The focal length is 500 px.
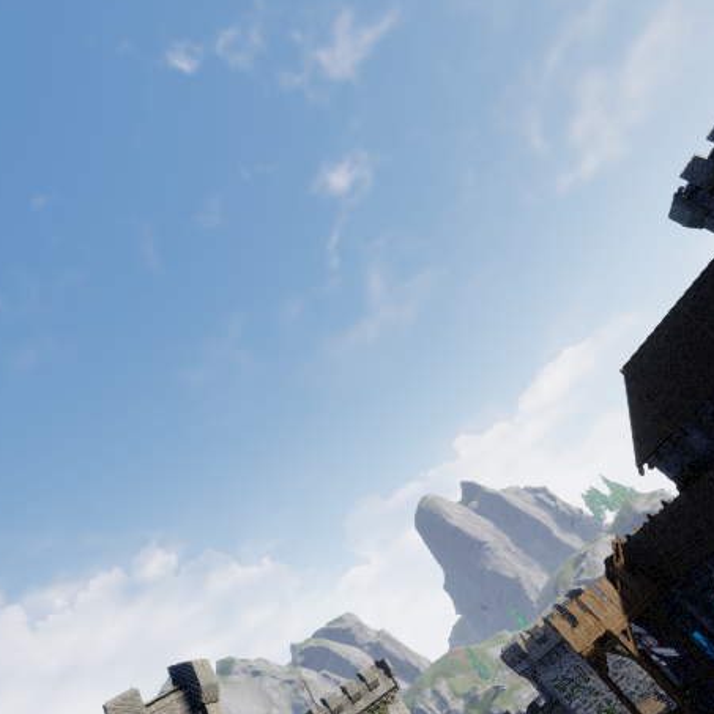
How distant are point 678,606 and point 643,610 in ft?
11.2

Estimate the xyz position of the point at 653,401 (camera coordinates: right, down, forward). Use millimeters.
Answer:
(19880, 3101, 37088)

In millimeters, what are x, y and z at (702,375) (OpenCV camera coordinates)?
(21106, 1248, 34090)

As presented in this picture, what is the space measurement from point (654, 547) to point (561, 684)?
3401 centimetres

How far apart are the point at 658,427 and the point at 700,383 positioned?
3.98 meters

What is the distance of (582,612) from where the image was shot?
112ft

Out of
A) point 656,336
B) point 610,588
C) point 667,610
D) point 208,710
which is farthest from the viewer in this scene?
point 656,336

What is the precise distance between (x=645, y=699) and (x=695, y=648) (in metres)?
35.5

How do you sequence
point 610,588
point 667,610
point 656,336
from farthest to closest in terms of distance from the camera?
1. point 656,336
2. point 667,610
3. point 610,588

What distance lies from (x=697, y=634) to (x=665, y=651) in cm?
481

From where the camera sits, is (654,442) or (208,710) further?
(654,442)

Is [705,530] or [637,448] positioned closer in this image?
[705,530]

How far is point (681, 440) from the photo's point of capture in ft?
116

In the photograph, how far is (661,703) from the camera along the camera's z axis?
2241 inches

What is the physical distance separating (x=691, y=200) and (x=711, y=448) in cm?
1519

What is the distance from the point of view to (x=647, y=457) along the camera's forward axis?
120 feet

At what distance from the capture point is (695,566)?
32.6 m

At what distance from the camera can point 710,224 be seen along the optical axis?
3197cm

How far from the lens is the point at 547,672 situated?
59.8 metres

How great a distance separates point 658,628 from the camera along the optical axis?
3496 centimetres

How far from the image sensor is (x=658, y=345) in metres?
37.7

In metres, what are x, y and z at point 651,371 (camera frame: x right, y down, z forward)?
(20.13, 1.06, 37.77)

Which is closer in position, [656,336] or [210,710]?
[210,710]
